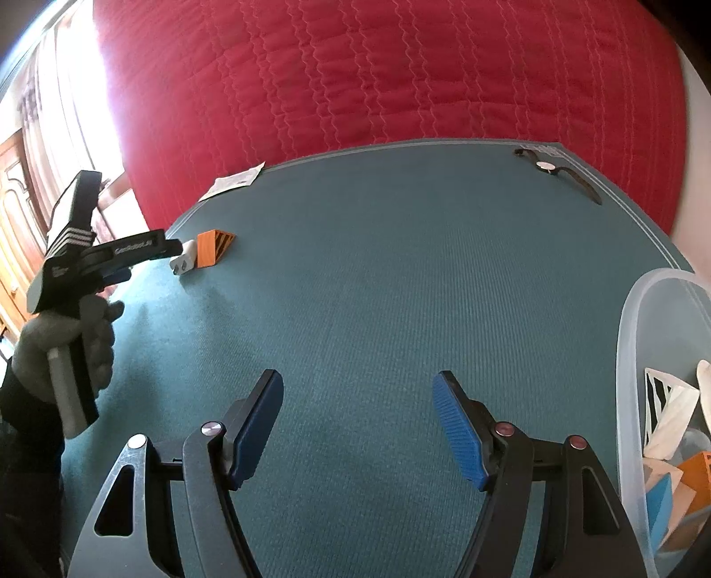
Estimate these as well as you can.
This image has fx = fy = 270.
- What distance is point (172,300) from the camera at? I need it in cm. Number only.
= 24.7
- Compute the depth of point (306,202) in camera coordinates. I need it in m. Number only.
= 0.328
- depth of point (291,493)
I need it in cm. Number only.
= 10.6
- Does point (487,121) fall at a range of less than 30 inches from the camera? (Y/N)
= Y
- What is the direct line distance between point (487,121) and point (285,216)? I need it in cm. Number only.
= 42.3
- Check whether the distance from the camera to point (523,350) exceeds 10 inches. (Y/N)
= N
